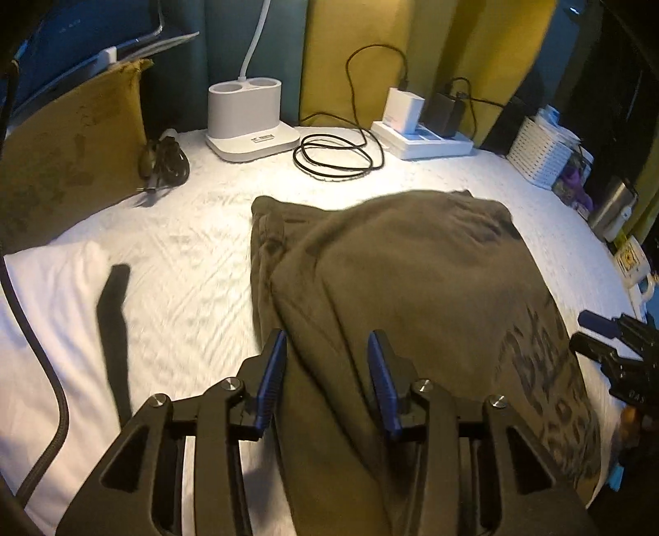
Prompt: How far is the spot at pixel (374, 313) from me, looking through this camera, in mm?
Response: approx. 142 millimeters

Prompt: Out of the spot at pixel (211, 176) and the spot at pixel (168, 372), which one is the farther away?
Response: the spot at pixel (211, 176)

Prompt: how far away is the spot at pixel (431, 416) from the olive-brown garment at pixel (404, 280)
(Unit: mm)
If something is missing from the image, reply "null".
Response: approx. 102 millimeters

